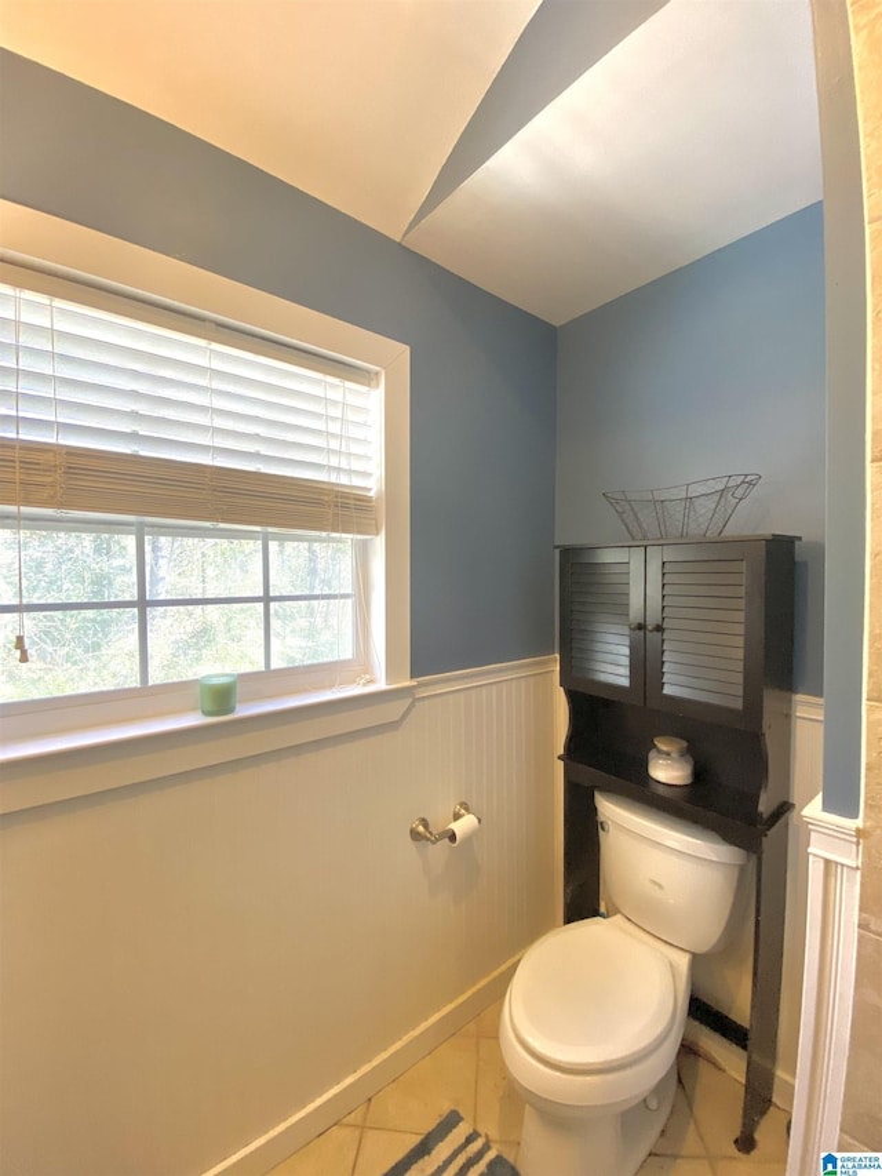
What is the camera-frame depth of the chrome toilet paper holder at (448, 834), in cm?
132.7
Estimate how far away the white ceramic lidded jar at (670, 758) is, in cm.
131.1
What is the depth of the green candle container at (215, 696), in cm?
100.8
